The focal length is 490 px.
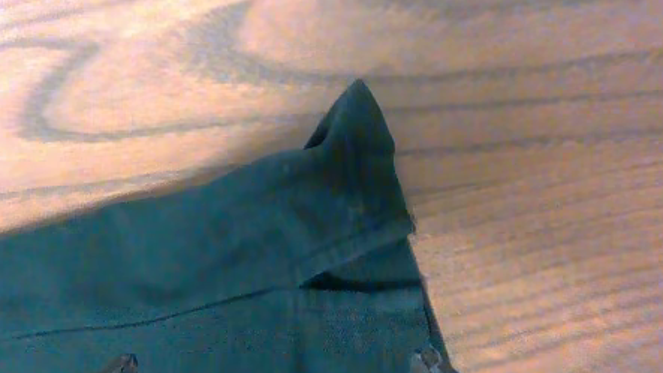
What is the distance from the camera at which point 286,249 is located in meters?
0.187

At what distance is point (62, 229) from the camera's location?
204 millimetres

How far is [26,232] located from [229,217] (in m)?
0.100

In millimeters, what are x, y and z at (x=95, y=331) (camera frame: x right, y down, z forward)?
(-101, 62, 194)

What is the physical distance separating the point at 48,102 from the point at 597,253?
23.5 cm

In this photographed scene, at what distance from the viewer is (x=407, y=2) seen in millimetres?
201

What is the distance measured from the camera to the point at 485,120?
0.188m

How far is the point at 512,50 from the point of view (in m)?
0.192

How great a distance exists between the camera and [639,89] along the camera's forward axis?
0.184 m

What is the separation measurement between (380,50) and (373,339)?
0.112 meters

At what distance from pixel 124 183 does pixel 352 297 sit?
109mm

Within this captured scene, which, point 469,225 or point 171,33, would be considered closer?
point 469,225

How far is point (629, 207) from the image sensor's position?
0.580ft

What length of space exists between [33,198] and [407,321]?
17.3 cm

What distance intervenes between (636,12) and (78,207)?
9.10 inches

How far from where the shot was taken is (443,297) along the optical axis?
0.179 metres

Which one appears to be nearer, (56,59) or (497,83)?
(497,83)

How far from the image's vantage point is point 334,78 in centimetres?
19.9

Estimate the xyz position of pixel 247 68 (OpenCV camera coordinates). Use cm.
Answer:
(-3.6, -5.0, 20.5)

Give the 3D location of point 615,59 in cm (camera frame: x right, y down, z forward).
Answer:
(9.9, -4.5, 18.7)
